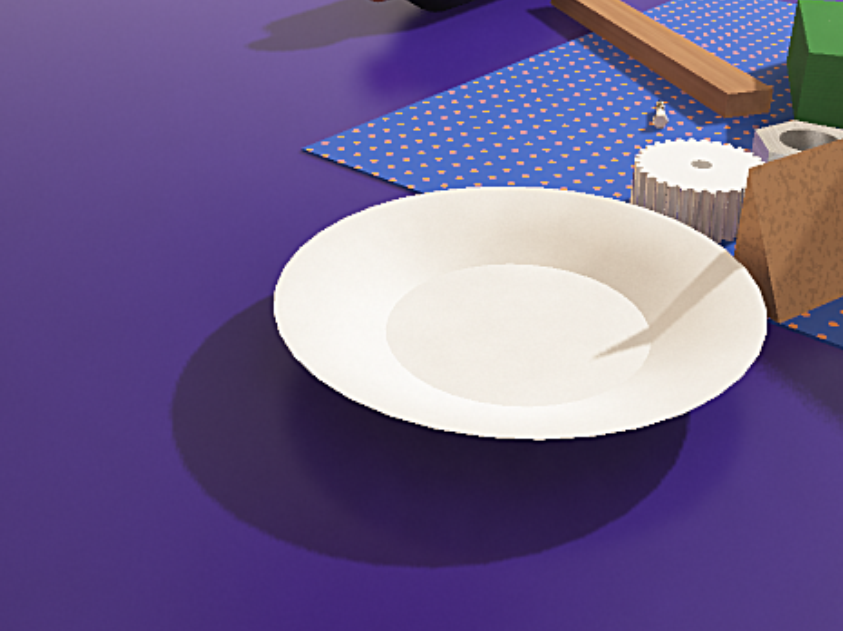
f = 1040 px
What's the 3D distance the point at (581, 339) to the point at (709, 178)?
101mm
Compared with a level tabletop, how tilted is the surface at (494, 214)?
24°
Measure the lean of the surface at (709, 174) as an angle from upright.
84°
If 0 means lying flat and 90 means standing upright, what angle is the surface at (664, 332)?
29°
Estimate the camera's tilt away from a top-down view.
58°
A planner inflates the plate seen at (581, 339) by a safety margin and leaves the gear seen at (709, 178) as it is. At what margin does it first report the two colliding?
18mm
